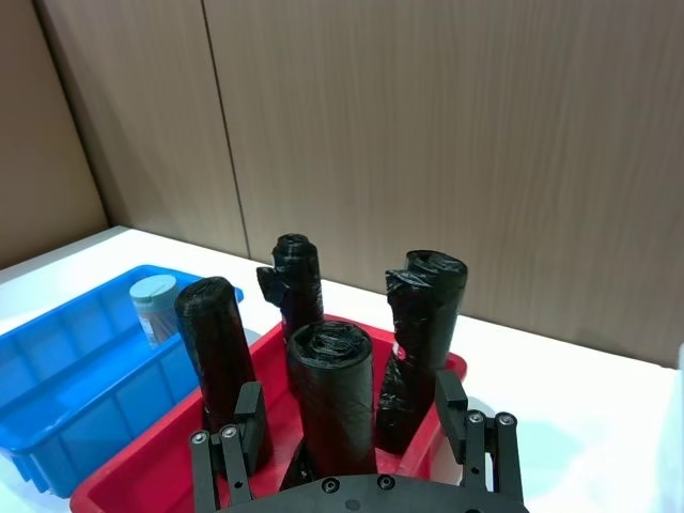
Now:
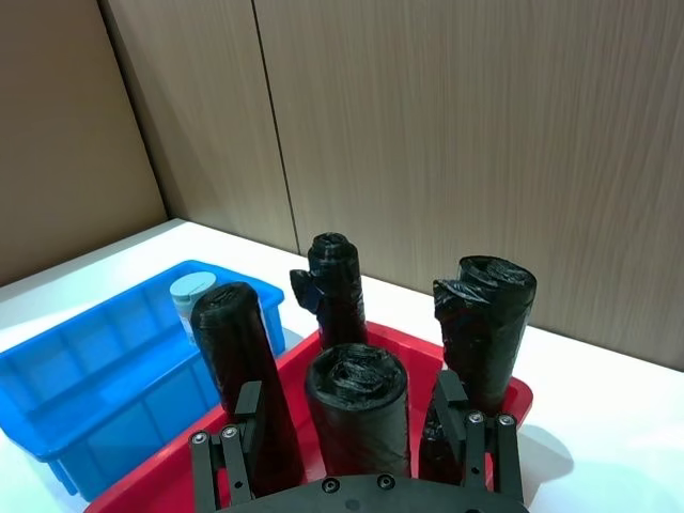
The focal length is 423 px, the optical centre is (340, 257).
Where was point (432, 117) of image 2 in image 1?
[375, 131]
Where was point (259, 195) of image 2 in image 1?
[208, 201]
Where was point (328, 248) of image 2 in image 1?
[292, 246]
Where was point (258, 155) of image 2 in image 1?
[208, 163]
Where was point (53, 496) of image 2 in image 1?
[20, 496]
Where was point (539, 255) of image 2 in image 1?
[468, 253]
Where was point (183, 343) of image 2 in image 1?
[143, 344]
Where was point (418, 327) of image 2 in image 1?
[366, 320]
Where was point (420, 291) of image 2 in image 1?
[365, 288]
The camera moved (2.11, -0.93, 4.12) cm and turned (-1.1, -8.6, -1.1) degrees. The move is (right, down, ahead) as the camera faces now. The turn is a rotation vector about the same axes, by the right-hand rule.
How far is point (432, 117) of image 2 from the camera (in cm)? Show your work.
Same point in image 1: (375, 131)
Lens distortion: small
Without the rotation = (375, 131) rotated by (1.1, 8.6, 1.1) degrees = (443, 120)
Parallax in x = 443 - 432 = 11 px
Pixels from centre = 443 - 340 = 103 px
Depth = (focal length * move right - pixels from centre * move ahead) / parallax = (423 * 2.11 - 103 * 4.12) / 11 = (892.53 - 424.36) / 11 = 468.17 / 11 = 42.6 cm
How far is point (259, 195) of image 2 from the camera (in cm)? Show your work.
Same point in image 1: (208, 201)
Lens distortion: small
Without the rotation = (208, 201) rotated by (1.1, 8.6, 1.1) degrees = (276, 193)
Parallax in x = 276 - 259 = 17 px
Pixels from centre = 276 - 340 = -64 px
Depth = (focal length * move right - pixels from centre * move ahead) / parallax = (423 * 2.11 - (-64) * 4.12) / 17 = (892.53 - (-263.68)) / 17 = 1156.21 / 17 = 68.0 cm
